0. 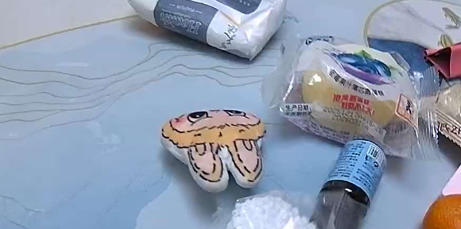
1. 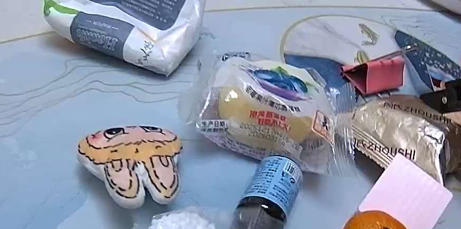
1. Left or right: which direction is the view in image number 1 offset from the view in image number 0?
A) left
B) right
B
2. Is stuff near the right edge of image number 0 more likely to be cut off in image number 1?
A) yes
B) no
B
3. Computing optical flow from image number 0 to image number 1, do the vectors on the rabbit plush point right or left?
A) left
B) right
A
